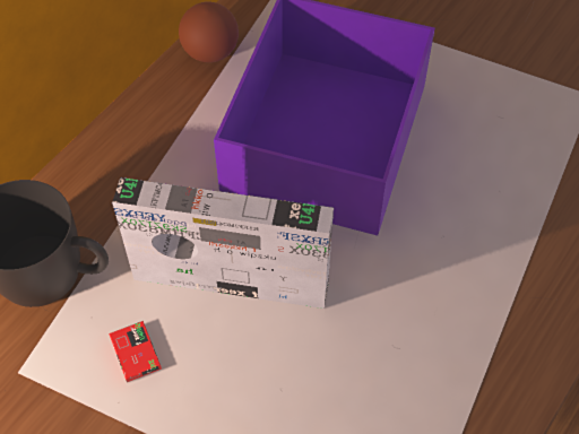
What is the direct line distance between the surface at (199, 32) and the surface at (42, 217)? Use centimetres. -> 27
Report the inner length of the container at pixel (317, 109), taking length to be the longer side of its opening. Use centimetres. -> 20
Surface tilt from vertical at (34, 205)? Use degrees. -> 4
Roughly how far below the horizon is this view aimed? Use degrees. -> 57
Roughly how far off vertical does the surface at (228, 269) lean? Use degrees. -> 0
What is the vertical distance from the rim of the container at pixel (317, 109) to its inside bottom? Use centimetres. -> 9
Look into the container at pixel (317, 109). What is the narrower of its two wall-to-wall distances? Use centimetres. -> 16
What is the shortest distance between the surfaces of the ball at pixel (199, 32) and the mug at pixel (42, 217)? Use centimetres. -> 25
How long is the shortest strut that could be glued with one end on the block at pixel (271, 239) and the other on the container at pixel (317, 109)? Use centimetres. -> 7
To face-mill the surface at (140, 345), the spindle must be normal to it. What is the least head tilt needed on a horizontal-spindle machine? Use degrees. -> 90
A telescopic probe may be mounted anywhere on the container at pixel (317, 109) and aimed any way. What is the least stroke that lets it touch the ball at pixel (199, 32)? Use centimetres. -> 4
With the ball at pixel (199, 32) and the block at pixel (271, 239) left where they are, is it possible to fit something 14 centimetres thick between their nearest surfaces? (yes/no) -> yes
